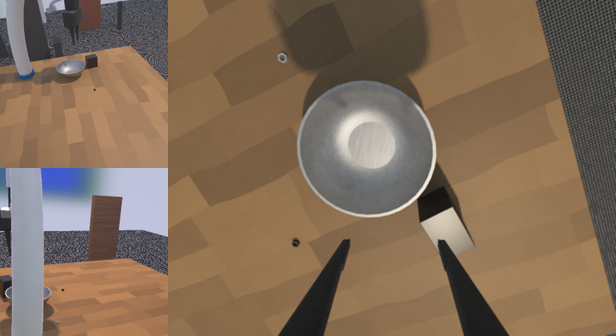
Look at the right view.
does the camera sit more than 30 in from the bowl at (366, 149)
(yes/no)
no
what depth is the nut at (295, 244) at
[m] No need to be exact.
0.35 m
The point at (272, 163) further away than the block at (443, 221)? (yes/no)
yes
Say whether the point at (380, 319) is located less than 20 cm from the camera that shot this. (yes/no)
no
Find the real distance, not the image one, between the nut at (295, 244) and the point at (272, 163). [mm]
123 mm
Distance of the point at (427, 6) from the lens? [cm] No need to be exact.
26 cm
